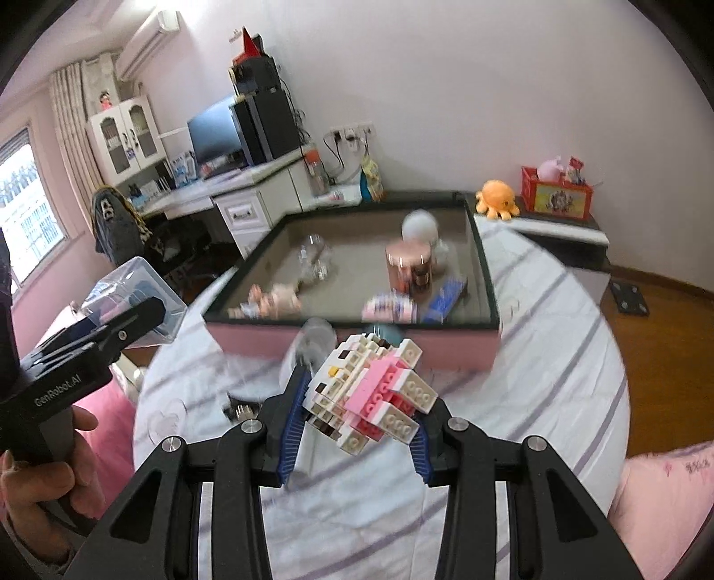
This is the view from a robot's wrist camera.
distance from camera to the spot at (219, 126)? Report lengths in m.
1.256
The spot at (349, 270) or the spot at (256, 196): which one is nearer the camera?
spot at (349, 270)
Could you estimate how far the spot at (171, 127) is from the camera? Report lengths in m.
1.520
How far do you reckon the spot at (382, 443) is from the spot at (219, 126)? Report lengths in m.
1.796
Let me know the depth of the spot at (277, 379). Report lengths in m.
0.250
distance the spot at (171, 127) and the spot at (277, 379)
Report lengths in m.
2.425
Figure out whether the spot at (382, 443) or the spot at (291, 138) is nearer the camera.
spot at (382, 443)
